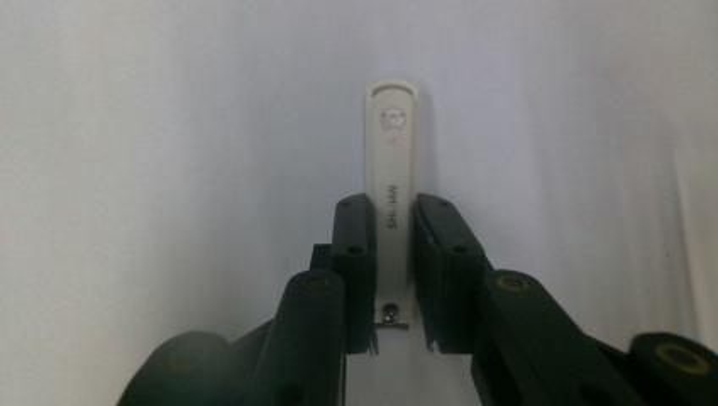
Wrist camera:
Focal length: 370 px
From where the picture was taken, the slim white nail clipper at column 392, row 134 is about four inches away.
Of point column 405, row 273 and point column 119, row 235, the one sitting further away is point column 119, row 235.
The range from the camera to point column 234, row 60 is five inches.
The Euclidean distance from point column 119, row 235 to point column 234, row 60 measures three inches.
Point column 107, row 132 lies at roughly five inches from the camera.
The range from the camera to point column 524, row 132 is four inches.
